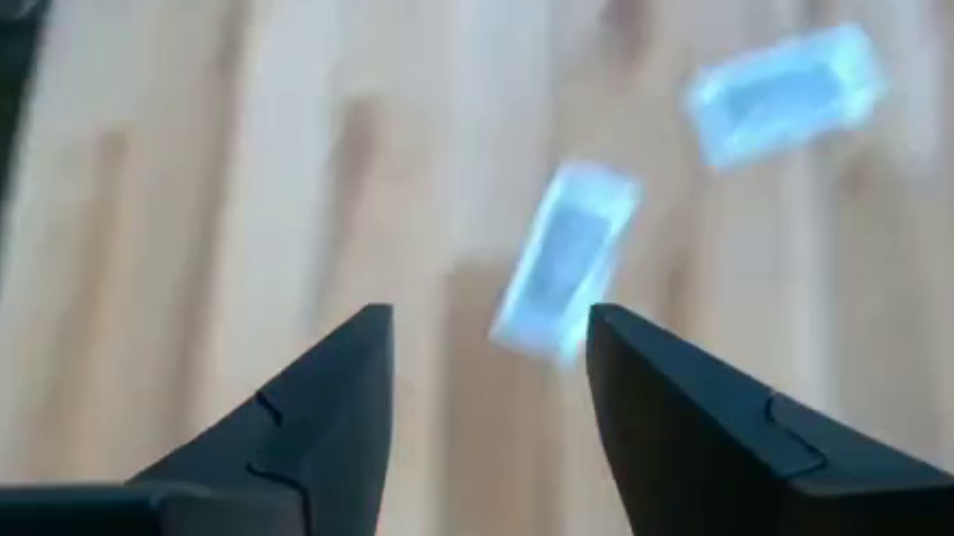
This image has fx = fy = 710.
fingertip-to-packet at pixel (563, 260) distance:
14.7 cm
